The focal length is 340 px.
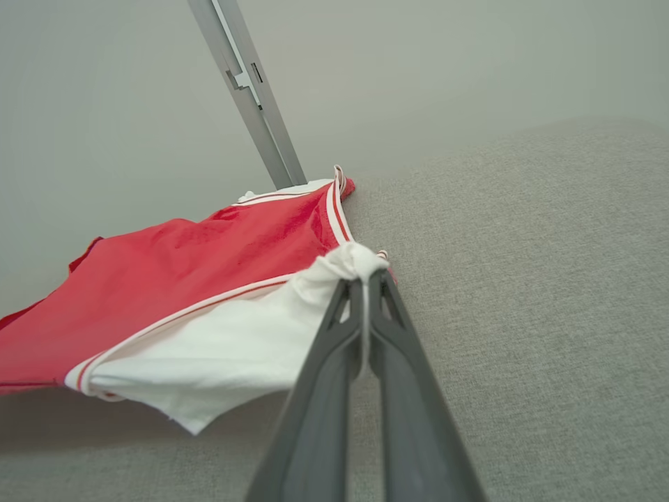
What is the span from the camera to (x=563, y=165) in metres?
0.322

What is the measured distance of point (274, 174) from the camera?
77.4 centimetres

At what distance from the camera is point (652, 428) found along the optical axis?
0.141m

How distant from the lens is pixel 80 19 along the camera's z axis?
2.013 feet

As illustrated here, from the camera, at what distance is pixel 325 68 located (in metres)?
0.632

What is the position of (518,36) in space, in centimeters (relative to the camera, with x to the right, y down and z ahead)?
(32.4, -37.7, 57.7)

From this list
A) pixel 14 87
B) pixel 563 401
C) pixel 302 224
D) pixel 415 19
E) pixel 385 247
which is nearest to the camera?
pixel 563 401

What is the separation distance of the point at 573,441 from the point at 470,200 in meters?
0.215

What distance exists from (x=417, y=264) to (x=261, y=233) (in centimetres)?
15.5

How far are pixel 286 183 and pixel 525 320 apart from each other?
0.654m

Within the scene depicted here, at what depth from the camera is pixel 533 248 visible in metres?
0.246

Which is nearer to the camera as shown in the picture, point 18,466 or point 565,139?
point 18,466

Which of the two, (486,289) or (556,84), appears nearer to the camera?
(486,289)

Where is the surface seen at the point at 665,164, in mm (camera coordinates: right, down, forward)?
(292, -77, 280)

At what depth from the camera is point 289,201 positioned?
381mm

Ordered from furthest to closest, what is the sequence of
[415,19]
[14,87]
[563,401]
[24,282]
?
[14,87]
[415,19]
[24,282]
[563,401]

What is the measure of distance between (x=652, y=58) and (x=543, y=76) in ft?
0.657

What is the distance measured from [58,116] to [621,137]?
0.961m

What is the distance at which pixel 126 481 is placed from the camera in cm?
20.9

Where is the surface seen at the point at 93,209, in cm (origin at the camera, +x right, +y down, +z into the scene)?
(-58.0, -10.0, 84.9)

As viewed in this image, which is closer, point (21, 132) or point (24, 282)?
point (24, 282)

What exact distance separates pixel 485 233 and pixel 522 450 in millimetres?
164

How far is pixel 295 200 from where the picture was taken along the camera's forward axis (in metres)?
0.375
